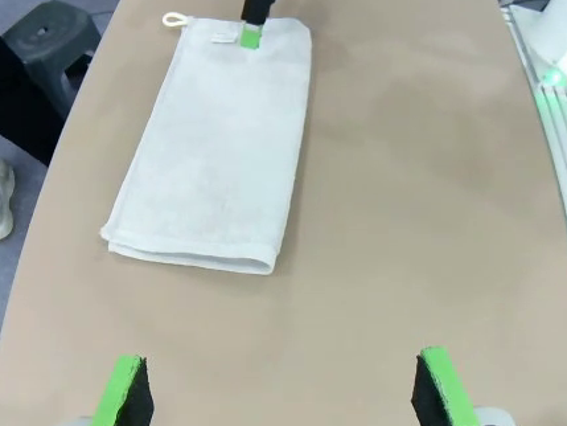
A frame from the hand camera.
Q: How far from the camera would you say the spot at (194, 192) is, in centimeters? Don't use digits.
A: Forty-nine centimetres.
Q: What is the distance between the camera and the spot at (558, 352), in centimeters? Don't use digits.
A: Forty-two centimetres.
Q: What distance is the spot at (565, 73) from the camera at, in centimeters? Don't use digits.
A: Seventy-nine centimetres.
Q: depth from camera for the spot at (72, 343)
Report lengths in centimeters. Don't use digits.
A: Forty-one centimetres.
